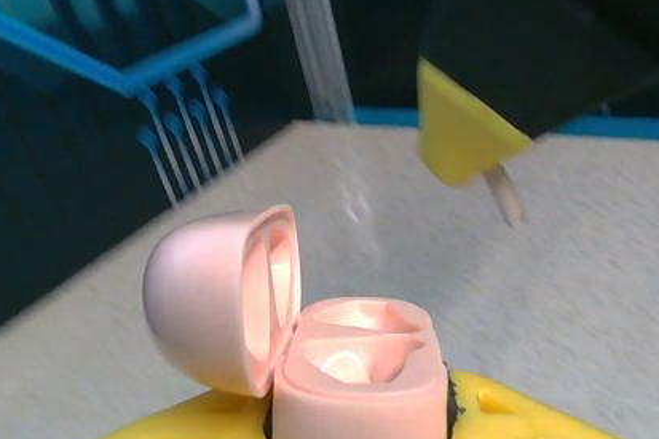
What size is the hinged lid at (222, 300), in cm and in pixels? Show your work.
Physical size ~ 2.0 cm
Edge pixels: (217, 218), (228, 392)
Size in pixels = sqrt((228 - 217)**2 + (392 - 218)**2) = 174 px
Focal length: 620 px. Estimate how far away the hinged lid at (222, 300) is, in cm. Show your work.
Distance = focal length * physical size / size in pixels = 620 * 2.0 / 174 = 7.1 cm
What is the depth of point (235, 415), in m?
0.074
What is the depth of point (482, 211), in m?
0.547
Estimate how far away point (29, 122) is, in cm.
55.0
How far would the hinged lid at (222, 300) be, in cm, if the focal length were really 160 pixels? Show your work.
Distance = focal length * physical size / size in pixels = 160 * 2.0 / 174 = 1.8 cm
